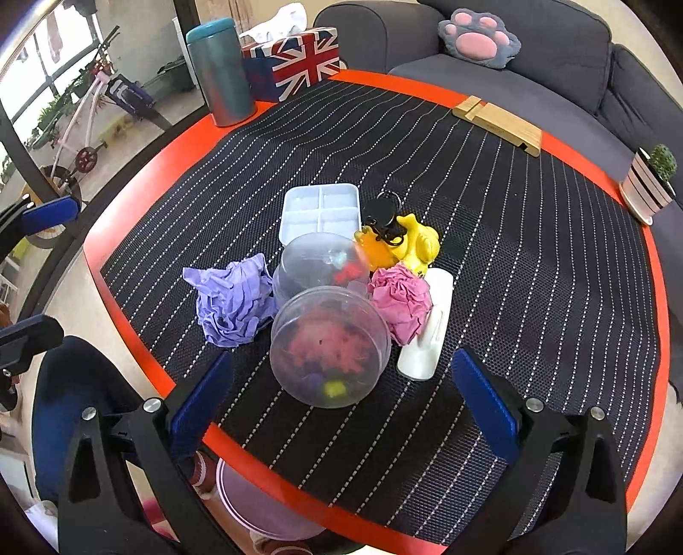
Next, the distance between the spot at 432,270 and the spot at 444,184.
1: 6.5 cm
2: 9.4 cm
2: 9.4 cm
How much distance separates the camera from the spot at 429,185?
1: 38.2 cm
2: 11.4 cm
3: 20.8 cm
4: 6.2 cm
3: 20.8 cm
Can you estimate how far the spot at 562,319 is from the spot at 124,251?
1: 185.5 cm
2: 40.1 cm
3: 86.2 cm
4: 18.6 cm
2: 40.1 cm
